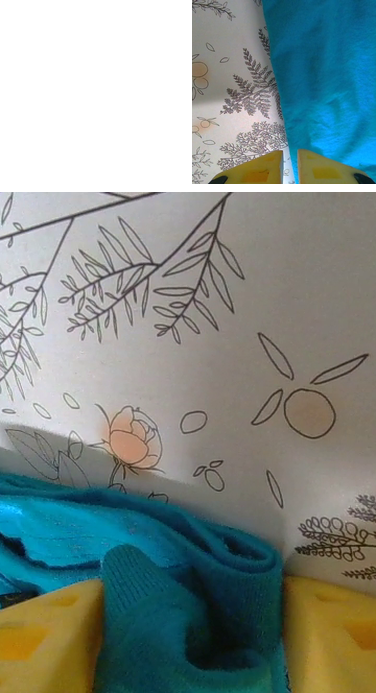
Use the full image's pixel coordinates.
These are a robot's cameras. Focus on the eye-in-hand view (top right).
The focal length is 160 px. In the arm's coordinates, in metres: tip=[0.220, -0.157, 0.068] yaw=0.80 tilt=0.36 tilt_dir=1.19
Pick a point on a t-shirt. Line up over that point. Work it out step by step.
T-shirt: pixel (339, 73)
Spot straight below the gripper: (269, 119)
Offset right in the image ≈ 0.056 m
Offset up in the image ≈ 0.039 m
Image right, in the arm's axes = (cos(yaw), sin(yaw)) = (cos(0.80), sin(0.80)) = (0.697, 0.717)
Image up, in the arm's axes = (-sin(yaw), cos(yaw)) = (-0.717, 0.697)
Move = offset right × image right + offset up × image up = 0.056 × (0.697, 0.717) + 0.039 × (-0.717, 0.697) = (0.011, 0.067) m
Target = tip + move = (0.220, -0.157) + (0.011, 0.067) = (0.231, -0.090) m
Distance to move = √(0.011² + 0.067²) = 0.068 m
Lined up already (within 0.02 m)? 0.068 ≥ 0.02, so no
